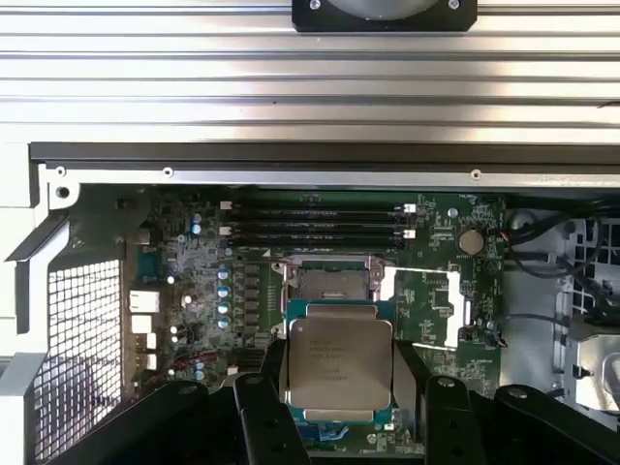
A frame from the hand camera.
Report the point-to-point distance between the cpu at (339, 361) and the spot at (361, 308). (Unit: meters) Leave out the unit.

0.024

Report the point-to-point distance between the spot at (238, 275) and the spot at (71, 336). (Unit: meters) Leave out the unit.

0.128

Report the point-to-point distance between the spot at (597, 375) and the spot at (97, 19). (Unit: meters) Leave out the unit.

0.481

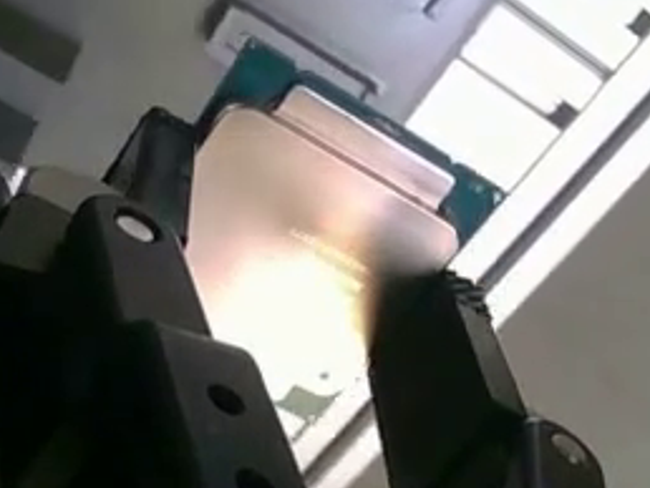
Report the point-to-point distance between the spot at (626, 49) and the cpu at (316, 240). (Unit: meters) Leave out the unit.

0.238

Report the point-to-point distance between the spot at (638, 132) and the spot at (399, 252). (Unit: meters) Leave out the unit.

0.241

Report the point-to-point distance between the spot at (429, 288) and the spot at (296, 152). (Unit: meters) Leave out the unit.

0.031

